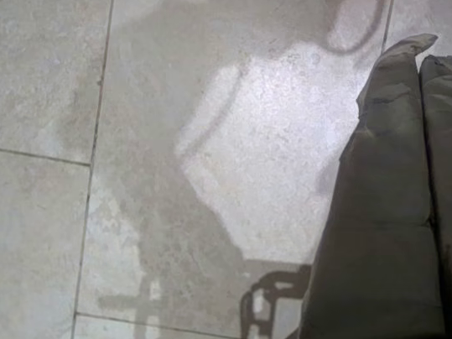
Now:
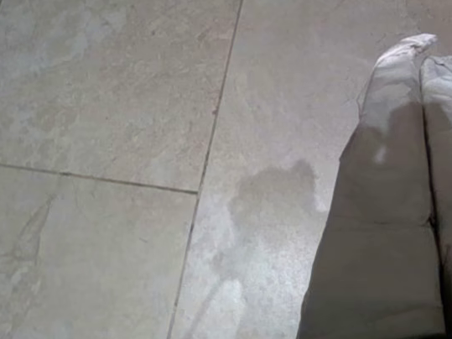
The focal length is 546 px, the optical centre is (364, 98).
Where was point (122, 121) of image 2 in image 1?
[2, 87]
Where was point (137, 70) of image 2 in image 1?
[10, 29]
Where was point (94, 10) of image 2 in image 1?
out of view
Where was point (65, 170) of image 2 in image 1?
out of view
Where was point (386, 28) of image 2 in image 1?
out of view
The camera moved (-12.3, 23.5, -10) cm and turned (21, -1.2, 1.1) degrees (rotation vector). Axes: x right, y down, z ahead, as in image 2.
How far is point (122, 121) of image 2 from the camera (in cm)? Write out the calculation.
Match in image 1: (2, 87)
Lens distortion: small
Corrected for the turn = (2, 87) rotated by (-21, 1.2, -1.1) degrees = (-3, 301)
Disparity in y = 301 − 121 = 180 px
Pixels from centre = 301 − 98 = 203 px
Depth = (focal length × move down − pixels from centre × move ahead) ÷ disparity = (546 × 23.5 − 203 × (-10)) ÷ 180 = (12831 − (-2030)) ÷ 180 = 14861 ÷ 180 = 82.6 cm
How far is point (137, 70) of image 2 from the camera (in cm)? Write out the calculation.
Match in image 1: (10, 29)
Lens distortion: small
Corrected for the turn = (10, 29) rotated by (-21, 1.2, -1.1) degrees = (19, 239)
Disparity in y = 239 − 70 = 169 px
Pixels from centre = 239 − 98 = 141 px
Depth = (focal length × move down − pixels from centre × move ahead) ÷ disparity = (546 × 23.5 − 141 × (-10)) ÷ 169 = (12831 − (-1410)) ÷ 169 = 14241 ÷ 169 = 84.3 cm
